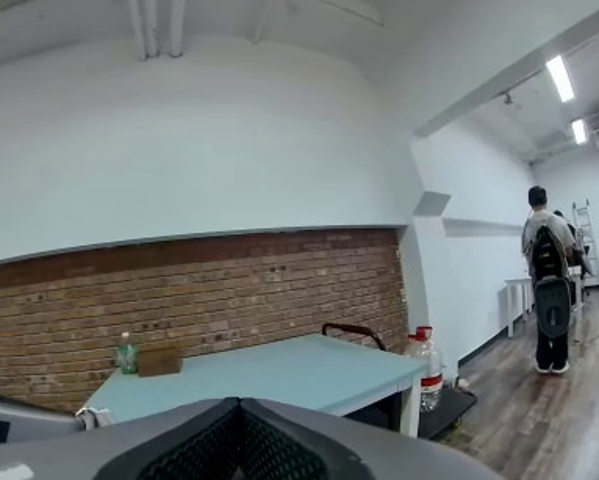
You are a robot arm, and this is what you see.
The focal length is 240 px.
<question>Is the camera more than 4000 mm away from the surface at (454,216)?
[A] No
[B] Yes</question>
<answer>[A] No</answer>
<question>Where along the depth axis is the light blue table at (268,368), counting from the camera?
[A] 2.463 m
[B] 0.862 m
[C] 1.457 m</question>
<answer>[B] 0.862 m</answer>
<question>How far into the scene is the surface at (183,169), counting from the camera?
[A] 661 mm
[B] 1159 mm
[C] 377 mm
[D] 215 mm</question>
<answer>[B] 1159 mm</answer>
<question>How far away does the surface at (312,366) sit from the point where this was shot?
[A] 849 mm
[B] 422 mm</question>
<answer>[A] 849 mm</answer>
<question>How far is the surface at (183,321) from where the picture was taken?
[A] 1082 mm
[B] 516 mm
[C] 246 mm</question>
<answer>[A] 1082 mm</answer>
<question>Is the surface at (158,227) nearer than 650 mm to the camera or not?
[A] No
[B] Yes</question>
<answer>[A] No</answer>
